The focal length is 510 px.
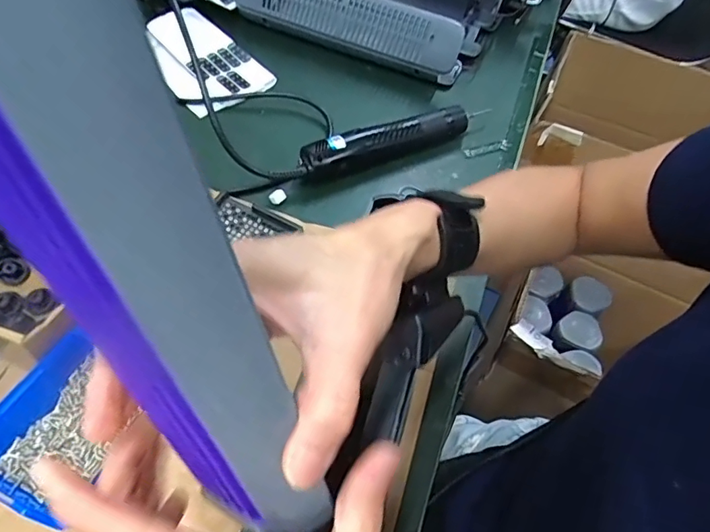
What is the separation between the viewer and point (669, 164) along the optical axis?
0.299 metres

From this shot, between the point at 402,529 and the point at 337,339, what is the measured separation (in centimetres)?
22.0

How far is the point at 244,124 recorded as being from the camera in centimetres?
59.7

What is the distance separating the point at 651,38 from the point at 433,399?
5.058ft

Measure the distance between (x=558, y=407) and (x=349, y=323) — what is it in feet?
2.030

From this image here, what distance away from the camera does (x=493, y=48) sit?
734 mm

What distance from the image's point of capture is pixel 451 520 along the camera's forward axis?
39.5 cm

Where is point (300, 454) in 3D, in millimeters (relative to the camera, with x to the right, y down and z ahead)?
(-20, 68, 183)

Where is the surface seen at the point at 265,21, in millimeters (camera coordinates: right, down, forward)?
(-118, -321, 674)

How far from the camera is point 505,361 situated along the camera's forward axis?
71.3 centimetres

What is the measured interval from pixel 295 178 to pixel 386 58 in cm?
23.0

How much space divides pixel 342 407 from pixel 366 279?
54 millimetres

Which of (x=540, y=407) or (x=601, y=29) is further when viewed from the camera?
(x=601, y=29)

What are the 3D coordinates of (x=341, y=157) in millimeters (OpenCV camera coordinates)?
(-14, -110, 518)

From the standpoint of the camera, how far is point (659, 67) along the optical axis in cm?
130.1

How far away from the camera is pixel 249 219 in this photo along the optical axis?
1.563ft

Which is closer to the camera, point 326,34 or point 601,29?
point 326,34

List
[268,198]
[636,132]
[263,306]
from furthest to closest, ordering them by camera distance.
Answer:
[636,132] → [268,198] → [263,306]

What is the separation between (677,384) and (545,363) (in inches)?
18.11

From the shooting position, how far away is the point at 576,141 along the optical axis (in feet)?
3.157

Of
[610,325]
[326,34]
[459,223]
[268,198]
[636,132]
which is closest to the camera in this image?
[459,223]

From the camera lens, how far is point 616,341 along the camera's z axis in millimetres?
1160

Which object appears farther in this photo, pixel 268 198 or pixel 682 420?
pixel 268 198
